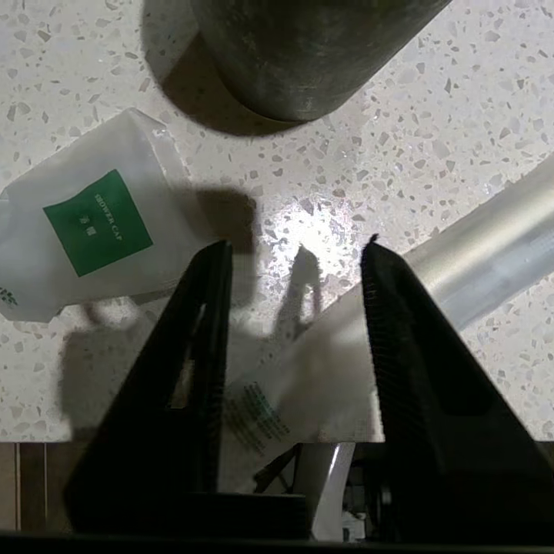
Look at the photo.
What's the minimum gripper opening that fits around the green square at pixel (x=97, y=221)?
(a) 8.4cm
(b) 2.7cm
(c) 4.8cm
(b)
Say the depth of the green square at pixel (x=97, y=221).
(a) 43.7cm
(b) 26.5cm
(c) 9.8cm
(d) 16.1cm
(d)
